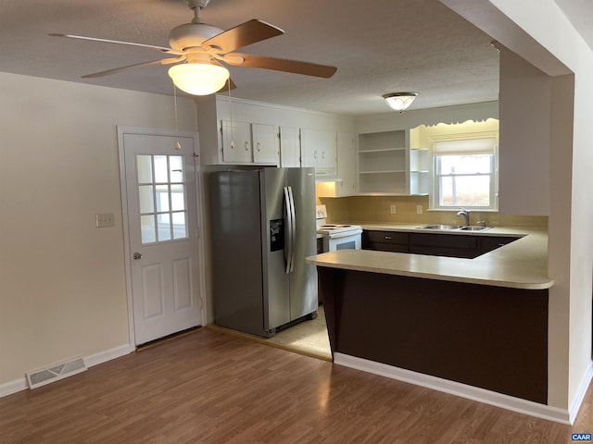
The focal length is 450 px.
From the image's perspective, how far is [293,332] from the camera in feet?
14.5

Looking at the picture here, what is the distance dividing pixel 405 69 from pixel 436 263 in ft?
4.69

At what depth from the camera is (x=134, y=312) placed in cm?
409

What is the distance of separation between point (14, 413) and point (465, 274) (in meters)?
3.07

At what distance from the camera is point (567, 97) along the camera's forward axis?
2.50 m

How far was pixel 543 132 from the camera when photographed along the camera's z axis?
2.70m

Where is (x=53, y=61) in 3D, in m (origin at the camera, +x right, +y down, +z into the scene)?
(-1.57, -1.04, 2.93)

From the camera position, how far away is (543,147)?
8.87ft

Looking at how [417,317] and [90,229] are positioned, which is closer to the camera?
[417,317]

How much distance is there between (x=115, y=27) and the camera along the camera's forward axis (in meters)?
2.28

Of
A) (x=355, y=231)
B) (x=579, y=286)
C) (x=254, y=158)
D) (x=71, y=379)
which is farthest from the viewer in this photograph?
(x=355, y=231)

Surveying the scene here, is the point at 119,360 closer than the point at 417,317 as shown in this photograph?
No

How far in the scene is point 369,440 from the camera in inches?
101

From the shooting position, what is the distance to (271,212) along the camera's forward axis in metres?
4.29

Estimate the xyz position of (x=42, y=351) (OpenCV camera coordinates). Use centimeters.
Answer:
(-195, 99, 349)

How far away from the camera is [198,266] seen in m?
4.64

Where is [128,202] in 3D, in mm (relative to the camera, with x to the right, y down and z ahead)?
(-1480, -175, 4004)

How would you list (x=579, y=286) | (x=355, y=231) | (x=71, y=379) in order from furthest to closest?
1. (x=355, y=231)
2. (x=71, y=379)
3. (x=579, y=286)

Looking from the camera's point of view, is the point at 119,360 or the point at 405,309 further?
the point at 119,360

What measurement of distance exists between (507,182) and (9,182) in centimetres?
341

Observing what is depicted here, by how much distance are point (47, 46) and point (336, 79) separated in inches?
79.2

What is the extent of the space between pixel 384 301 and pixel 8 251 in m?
2.75

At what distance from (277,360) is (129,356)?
1.32 metres
